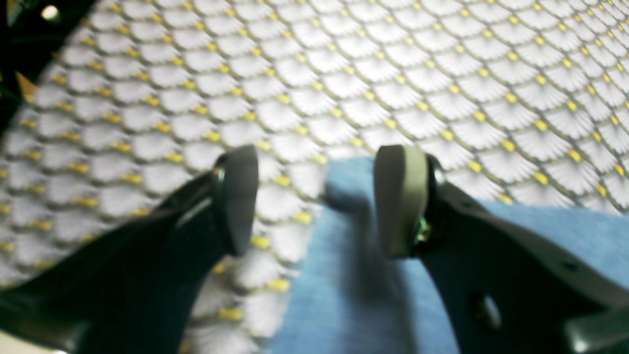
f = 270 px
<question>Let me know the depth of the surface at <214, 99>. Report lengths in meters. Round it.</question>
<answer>around 0.19 m</answer>
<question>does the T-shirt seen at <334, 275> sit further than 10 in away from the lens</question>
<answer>no</answer>
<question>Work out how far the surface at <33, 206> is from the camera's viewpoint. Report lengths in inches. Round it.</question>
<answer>around 6 in</answer>
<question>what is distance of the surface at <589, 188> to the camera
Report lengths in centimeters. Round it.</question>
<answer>around 16 cm</answer>
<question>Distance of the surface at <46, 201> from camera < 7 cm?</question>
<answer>no</answer>
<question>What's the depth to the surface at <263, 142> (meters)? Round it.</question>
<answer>around 0.18 m</answer>
